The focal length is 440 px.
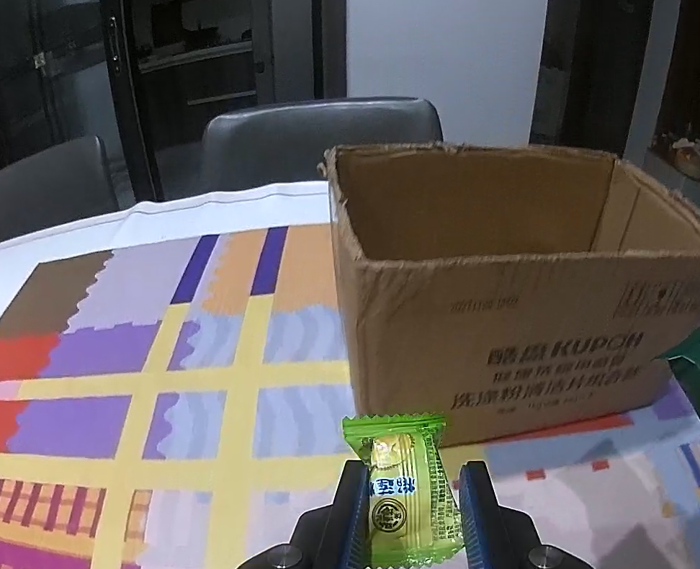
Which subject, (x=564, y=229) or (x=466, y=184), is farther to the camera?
(x=564, y=229)

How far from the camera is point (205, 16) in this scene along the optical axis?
2.981 m

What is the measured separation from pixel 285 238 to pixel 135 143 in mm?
1234

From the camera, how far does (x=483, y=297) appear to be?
19.2cm

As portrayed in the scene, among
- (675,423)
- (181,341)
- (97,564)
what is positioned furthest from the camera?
(181,341)

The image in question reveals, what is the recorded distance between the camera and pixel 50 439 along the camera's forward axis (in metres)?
0.297

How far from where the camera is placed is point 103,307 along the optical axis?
43.9cm

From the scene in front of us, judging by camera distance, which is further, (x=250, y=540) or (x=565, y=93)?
(x=565, y=93)

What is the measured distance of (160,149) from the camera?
3238mm

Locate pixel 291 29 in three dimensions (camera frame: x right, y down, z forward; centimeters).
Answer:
(-21.9, -85.2, 128.9)

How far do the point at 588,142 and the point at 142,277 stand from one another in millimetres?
3278

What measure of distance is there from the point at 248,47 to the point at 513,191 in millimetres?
3151

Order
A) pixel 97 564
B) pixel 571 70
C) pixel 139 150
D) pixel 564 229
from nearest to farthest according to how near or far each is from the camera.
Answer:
pixel 97 564, pixel 564 229, pixel 139 150, pixel 571 70

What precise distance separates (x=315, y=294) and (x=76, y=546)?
30.1 cm

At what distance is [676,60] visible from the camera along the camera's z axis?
170.8 centimetres

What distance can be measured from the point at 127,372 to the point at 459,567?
0.310 metres

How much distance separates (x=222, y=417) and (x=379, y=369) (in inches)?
6.12

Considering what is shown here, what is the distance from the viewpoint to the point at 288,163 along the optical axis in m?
0.659

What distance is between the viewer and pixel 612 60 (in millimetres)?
2385

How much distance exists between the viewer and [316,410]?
1.011ft

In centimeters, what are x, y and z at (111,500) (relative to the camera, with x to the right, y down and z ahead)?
(-17.4, 14.0, 25.2)

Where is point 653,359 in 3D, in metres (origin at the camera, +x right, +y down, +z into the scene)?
(0.199, 0.043, 0.239)

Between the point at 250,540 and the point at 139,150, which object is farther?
the point at 139,150
